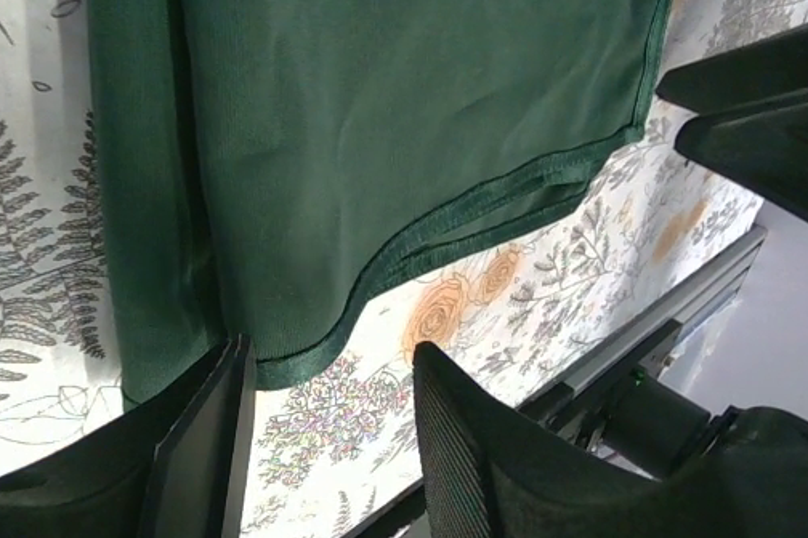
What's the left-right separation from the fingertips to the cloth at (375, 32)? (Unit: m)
0.012 m to the right
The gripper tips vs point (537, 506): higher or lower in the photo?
higher
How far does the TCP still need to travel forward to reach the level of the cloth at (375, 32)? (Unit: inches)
~3.0 in
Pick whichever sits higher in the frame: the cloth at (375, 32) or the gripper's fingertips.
the cloth at (375, 32)
